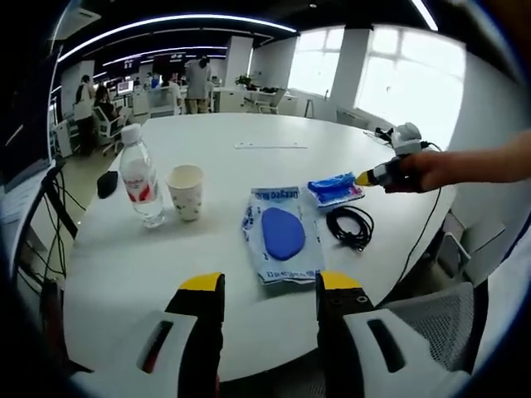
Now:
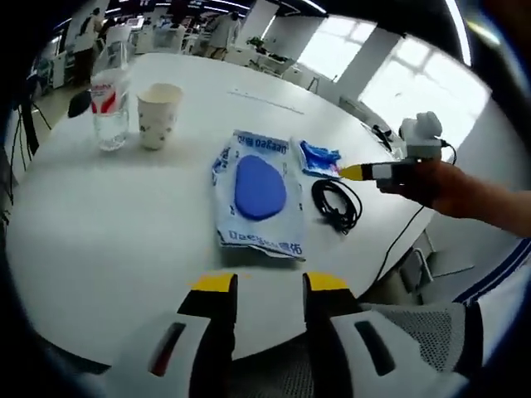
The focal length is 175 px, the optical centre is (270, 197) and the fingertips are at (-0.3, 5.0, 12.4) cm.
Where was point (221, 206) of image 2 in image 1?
[256, 255]
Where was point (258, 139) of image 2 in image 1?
[273, 192]
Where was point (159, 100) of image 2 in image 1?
[188, 185]
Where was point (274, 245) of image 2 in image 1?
[303, 275]
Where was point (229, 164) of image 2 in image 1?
[254, 220]
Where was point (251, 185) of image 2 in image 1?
[276, 233]
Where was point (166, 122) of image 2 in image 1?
[196, 199]
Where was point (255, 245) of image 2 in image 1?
[287, 278]
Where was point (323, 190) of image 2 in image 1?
[336, 218]
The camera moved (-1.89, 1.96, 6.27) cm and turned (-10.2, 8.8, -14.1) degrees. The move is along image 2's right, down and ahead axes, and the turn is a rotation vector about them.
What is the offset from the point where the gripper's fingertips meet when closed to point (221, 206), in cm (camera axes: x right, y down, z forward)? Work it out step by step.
In image 1: (256, 255)
Lens distortion: small
Without the rotation = (256, 255) rotated by (10.2, -8.8, 14.1) degrees = (220, 215)
Parallax in y = 215 − 206 = 9 px, too small to triangulate
Estimated depth ≈ 19.0 cm
Right of the camera ≈ -5.5 cm
Down from the camera ≈ 0.9 cm
From the fingertips = (right, down, depth) − fingertips = (-5.5, 0.9, 19.0) − (-0.3, 5.0, 12.4) = (-5.2, -4.1, 6.6) cm
Would the fingertips close on that exact spot? no
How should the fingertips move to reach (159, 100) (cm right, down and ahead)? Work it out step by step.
In image 1: (188, 185)
Lens distortion: too large to triangulate
Estimated depth ≈ 18.0 cm
Right of the camera ≈ -15.5 cm
Down from the camera ≈ -13.5 cm
From the fingertips = (right, down, depth) − fingertips = (-15.5, -13.5, 18.0) − (-0.3, 5.0, 12.4) = (-15.2, -18.5, 5.6) cm
Would the fingertips close on that exact spot? no
